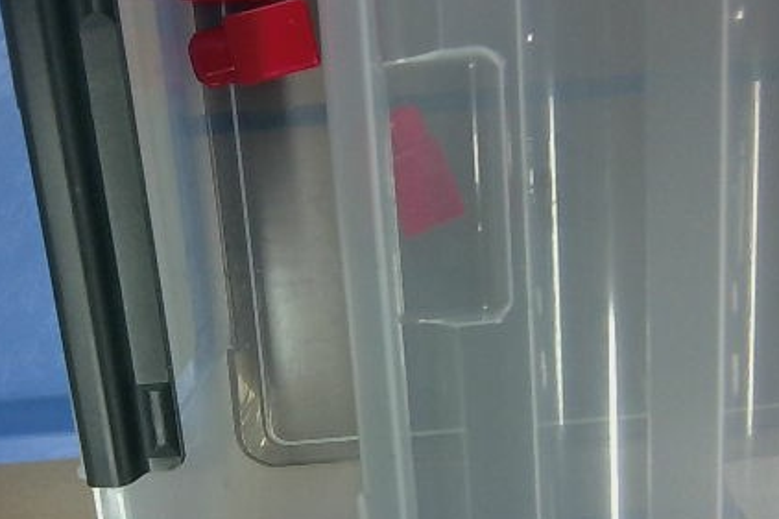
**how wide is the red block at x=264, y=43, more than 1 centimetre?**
yes

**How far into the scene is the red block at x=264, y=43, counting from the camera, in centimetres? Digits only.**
38.3

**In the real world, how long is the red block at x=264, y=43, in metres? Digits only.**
0.057

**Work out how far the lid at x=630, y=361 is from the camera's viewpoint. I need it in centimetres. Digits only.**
46.0

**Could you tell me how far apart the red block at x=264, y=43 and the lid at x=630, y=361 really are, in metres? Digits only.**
0.254

